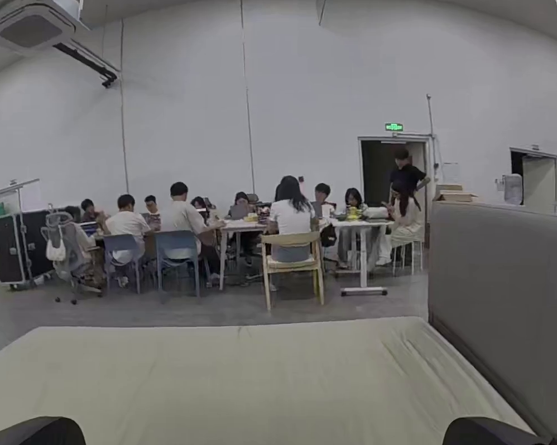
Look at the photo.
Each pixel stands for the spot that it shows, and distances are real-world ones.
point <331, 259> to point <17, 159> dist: 740 cm
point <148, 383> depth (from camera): 86 cm
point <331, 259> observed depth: 461 cm
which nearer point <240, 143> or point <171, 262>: point <171, 262>
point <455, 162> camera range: 597 cm
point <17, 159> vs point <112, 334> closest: point <112, 334>
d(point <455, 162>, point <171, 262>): 579 cm
